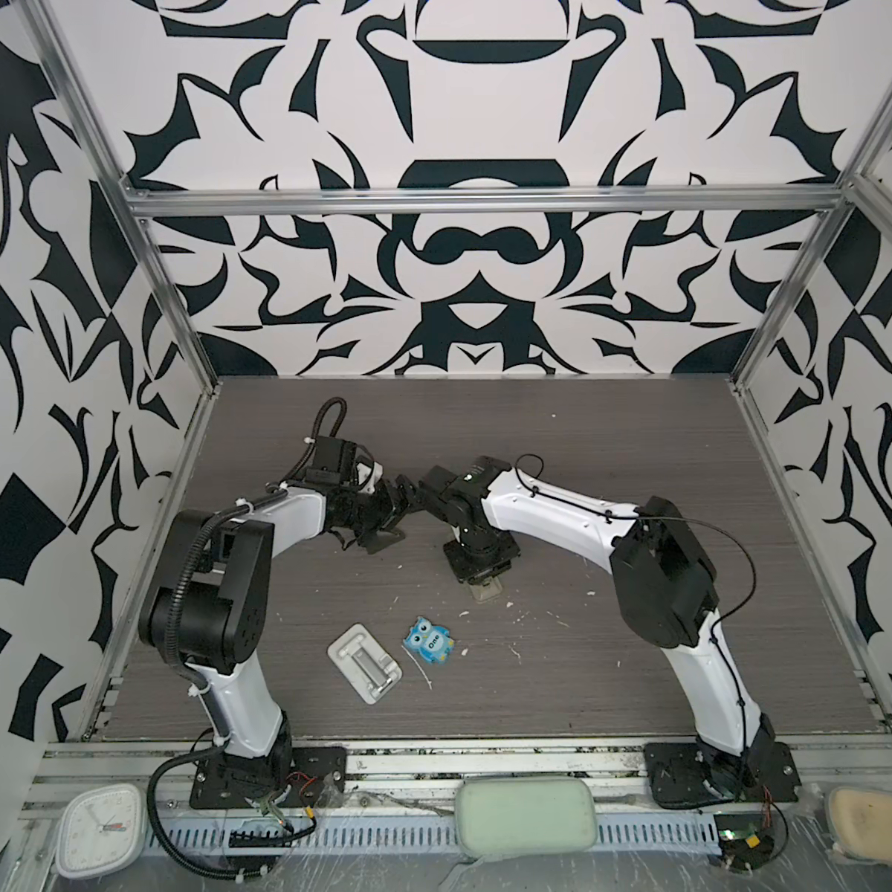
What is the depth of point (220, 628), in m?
0.486
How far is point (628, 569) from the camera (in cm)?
52.5
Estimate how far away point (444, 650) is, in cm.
84.4
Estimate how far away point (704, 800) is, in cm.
73.1
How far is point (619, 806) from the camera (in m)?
0.731
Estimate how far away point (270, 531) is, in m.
0.535
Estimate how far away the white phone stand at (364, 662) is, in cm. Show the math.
Opposite edges: (339, 632), (390, 691)
Actual span: about 12.0 cm
Span in pixels = sqrt((390 - 339)^2 + (691 - 632)^2) = 78 px
Focal length: about 560 px
Depth = focal length * actual span / span in pixels = 560 * 12.0 / 78 = 86.2 cm
